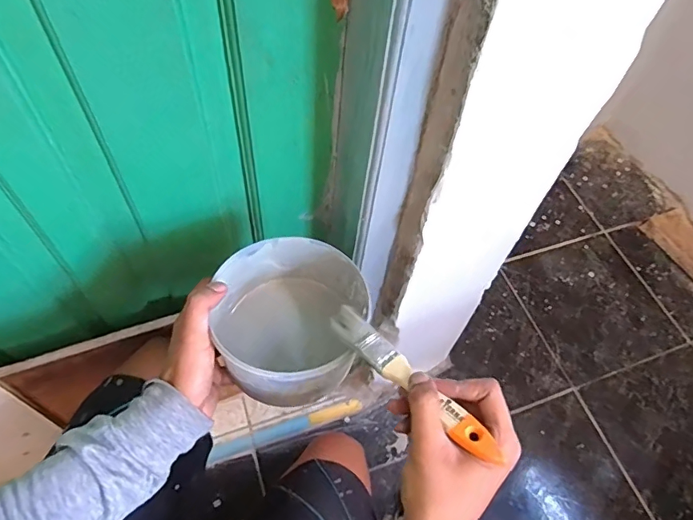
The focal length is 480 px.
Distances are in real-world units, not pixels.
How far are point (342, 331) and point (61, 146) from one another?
275mm

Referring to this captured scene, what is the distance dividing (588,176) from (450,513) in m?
1.161

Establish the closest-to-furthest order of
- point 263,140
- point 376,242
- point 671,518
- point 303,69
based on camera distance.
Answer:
point 303,69 → point 263,140 → point 376,242 → point 671,518

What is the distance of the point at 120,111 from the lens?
15.56 inches

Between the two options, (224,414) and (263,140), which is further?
(224,414)

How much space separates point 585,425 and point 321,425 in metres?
0.494

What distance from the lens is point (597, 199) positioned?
1.212 meters

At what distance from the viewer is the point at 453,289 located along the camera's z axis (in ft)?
2.218

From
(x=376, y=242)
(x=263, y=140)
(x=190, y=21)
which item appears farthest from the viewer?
(x=376, y=242)

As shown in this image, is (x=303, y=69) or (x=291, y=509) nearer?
(x=303, y=69)

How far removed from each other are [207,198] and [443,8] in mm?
299

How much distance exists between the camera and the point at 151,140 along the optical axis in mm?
428

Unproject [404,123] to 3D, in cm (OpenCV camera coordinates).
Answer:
(4.9, -11.3, 40.0)

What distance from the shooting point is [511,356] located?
0.964m

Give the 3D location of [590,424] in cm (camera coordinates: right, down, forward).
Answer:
(46.1, 31.0, 90.1)

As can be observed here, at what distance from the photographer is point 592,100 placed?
0.422 m

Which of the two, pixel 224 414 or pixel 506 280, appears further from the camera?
pixel 506 280

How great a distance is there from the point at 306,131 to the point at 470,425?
30.6 centimetres

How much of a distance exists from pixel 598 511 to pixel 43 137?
37.24 inches

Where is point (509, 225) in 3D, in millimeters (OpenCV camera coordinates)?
(196, -41, 572)

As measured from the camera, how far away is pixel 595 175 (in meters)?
1.256

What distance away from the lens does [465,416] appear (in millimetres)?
339

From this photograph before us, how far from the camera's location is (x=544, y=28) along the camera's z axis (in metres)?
0.380
